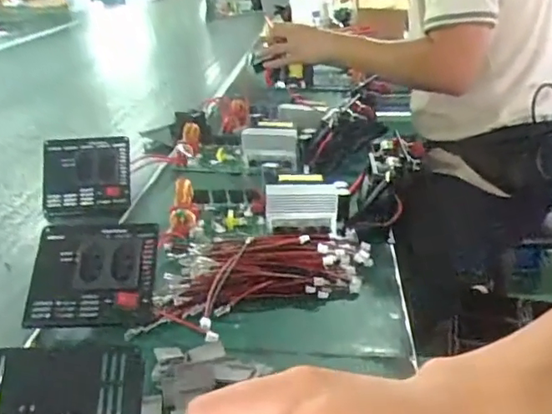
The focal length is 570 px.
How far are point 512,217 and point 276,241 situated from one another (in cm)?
73.7

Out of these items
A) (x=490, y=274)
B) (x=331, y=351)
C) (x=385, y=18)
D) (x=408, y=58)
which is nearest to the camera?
(x=331, y=351)

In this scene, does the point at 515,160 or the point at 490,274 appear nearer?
the point at 515,160

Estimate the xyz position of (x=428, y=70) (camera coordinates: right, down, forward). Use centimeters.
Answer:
(26.3, -23.5, 98.0)

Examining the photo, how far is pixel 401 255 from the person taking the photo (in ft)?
3.73

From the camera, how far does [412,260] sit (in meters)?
1.14

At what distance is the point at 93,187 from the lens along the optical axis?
2.105 ft

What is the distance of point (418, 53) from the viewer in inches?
37.11

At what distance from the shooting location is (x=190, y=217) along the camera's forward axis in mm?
565

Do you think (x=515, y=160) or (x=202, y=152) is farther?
(x=515, y=160)

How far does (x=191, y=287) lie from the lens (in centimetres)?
46.4

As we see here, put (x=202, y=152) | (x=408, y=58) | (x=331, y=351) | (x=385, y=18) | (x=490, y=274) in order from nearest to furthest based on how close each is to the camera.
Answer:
(x=331, y=351), (x=202, y=152), (x=408, y=58), (x=490, y=274), (x=385, y=18)

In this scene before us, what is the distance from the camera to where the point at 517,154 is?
103.5 centimetres

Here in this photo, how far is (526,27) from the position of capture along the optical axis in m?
1.00

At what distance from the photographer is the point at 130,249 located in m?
0.46

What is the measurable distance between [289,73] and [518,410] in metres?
0.90

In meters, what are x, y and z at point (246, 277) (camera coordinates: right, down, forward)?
(-0.024, 0.059, 0.476)

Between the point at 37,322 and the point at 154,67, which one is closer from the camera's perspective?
the point at 37,322

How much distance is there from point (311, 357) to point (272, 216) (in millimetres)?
177

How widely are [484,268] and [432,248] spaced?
0.12m

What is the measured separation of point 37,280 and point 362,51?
0.69 meters

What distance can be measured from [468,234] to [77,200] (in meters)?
0.76

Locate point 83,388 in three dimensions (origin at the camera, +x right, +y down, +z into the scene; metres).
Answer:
(-0.103, 0.098, 0.306)
